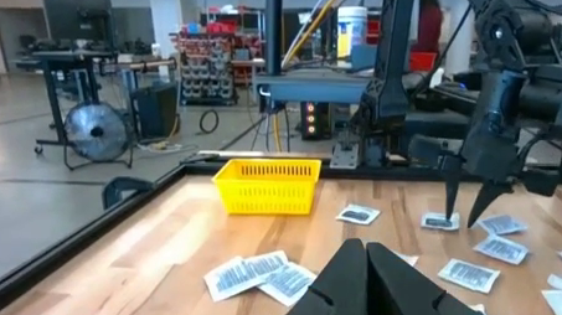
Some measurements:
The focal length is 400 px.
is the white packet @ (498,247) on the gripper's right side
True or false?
true

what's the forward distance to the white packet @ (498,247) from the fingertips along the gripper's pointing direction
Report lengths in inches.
about 13.4 inches

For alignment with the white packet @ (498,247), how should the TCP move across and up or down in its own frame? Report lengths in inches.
right 7.6 inches / down 7.1 inches

